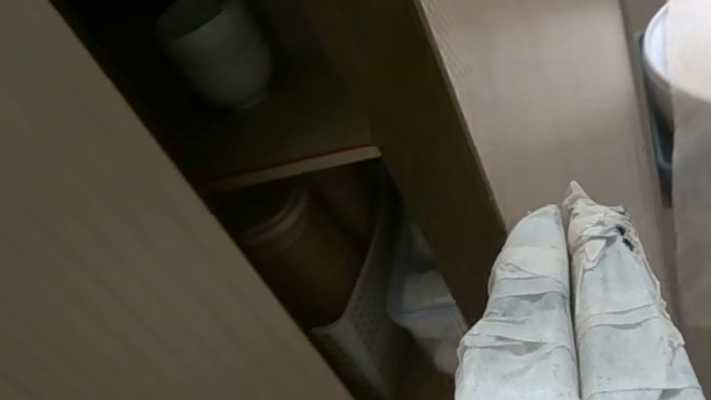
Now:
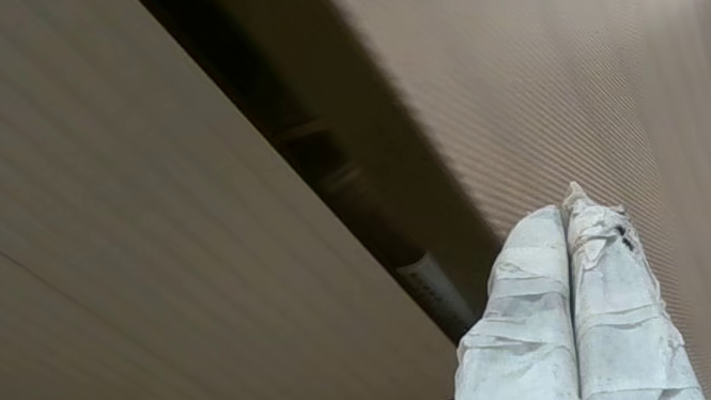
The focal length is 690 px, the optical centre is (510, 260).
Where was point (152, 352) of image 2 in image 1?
[35, 398]
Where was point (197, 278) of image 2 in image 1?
[99, 323]
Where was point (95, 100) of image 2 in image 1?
[19, 133]
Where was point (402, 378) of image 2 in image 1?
out of view
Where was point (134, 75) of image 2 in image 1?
[65, 113]
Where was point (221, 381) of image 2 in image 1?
out of view
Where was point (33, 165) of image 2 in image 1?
out of view
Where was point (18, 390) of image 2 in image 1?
out of view
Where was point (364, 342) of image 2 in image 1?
out of view
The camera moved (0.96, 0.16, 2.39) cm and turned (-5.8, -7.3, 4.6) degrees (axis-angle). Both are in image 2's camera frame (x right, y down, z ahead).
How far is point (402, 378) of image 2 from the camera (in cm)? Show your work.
Same point in image 1: out of view, so can't triangulate
Depth ≈ 101.5 cm
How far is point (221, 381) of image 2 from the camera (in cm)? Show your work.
Same point in image 1: out of view, so can't triangulate
Depth ≈ 104.8 cm
